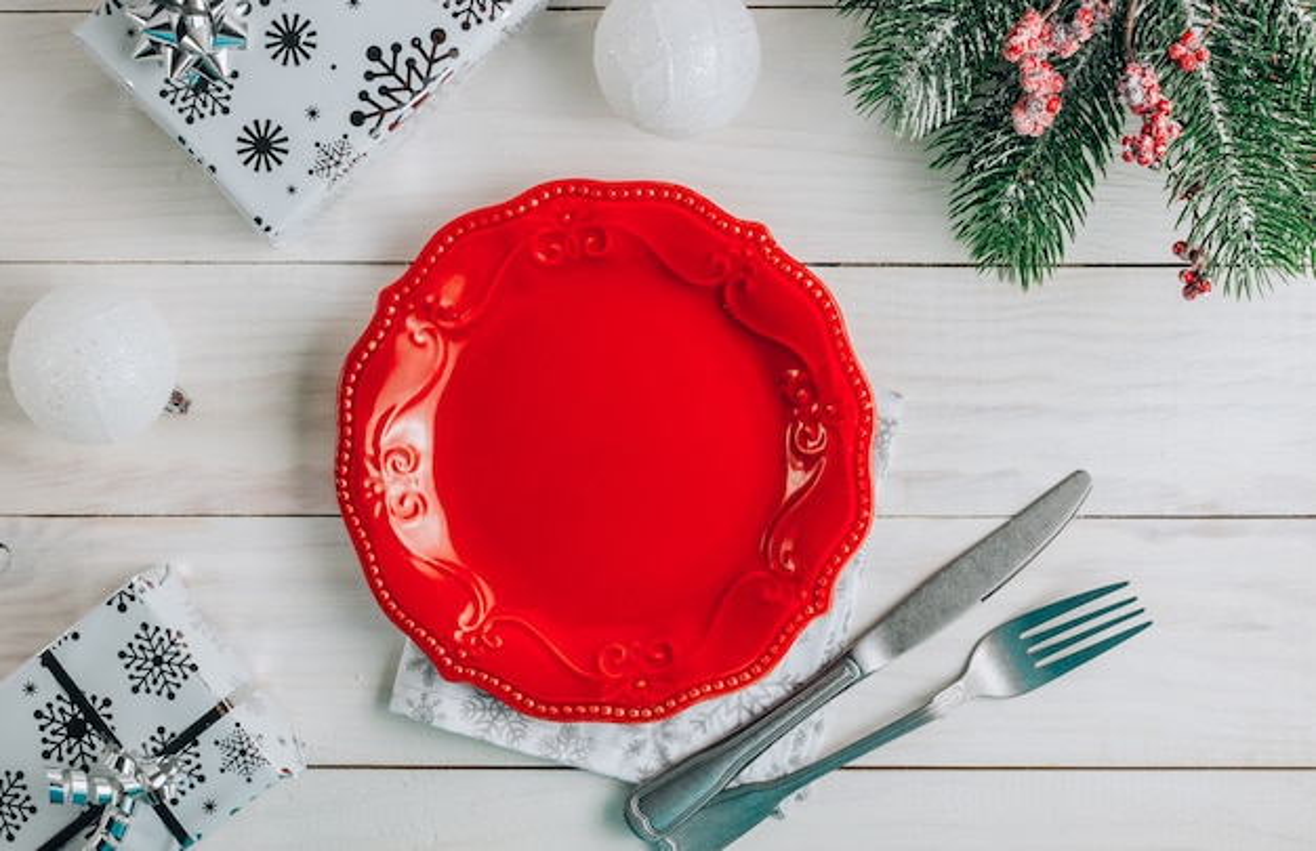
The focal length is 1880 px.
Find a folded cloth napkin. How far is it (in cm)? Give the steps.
Location: (659, 734)
Edges: (389, 709), (848, 625)
Size in pixels = √((848 − 389)² + (709 − 625)²) = 467 px
Real size ≈ 19.1 cm
Depth = focal length × real size / size in pixels = 1880 × 19.1 / 467 = 76.9 cm
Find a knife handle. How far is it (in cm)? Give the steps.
Location: (728, 757)
Edges: (631, 826), (858, 665)
Size in pixels = √((858 − 631)² + (826 − 665)²) = 278 px
Real size ≈ 11.3 cm
Depth = focal length × real size / size in pixels = 1880 × 11.3 / 278 = 76.4 cm
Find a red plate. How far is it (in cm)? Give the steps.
Location: (606, 450)
Edges: (564, 719), (640, 185)
Size in pixels = √((640 − 564)² + (719 − 185)²) = 539 px
Real size ≈ 21.6 cm
Depth = focal length × real size / size in pixels = 1880 × 21.6 / 539 = 75.3 cm
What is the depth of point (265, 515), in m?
0.774
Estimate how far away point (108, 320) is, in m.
0.707
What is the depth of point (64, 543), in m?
0.774
